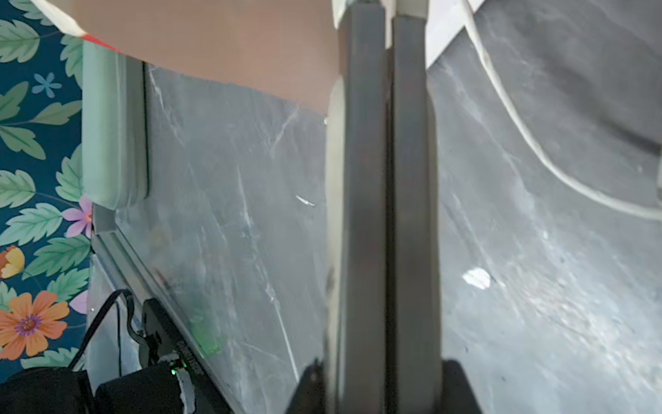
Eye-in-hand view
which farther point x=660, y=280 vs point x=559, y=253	Point x=559, y=253
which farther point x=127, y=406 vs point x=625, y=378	Point x=127, y=406
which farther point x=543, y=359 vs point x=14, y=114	Point x=14, y=114
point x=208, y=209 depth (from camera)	403 mm
